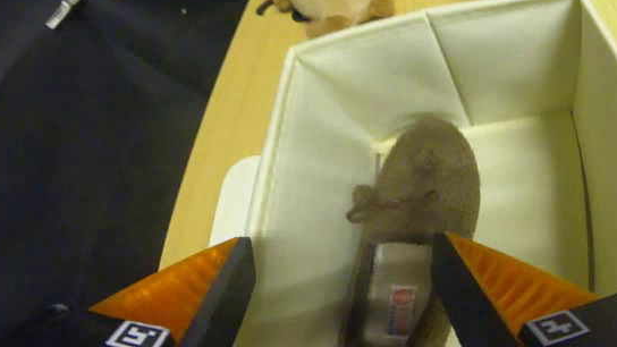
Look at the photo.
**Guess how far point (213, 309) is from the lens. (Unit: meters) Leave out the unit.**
0.11

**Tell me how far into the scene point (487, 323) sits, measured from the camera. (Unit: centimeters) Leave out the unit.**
9

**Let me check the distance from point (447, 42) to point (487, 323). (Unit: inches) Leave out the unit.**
7

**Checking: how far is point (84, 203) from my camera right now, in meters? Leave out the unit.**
0.72

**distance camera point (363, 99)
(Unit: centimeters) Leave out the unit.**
27

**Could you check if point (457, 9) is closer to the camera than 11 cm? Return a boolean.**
False

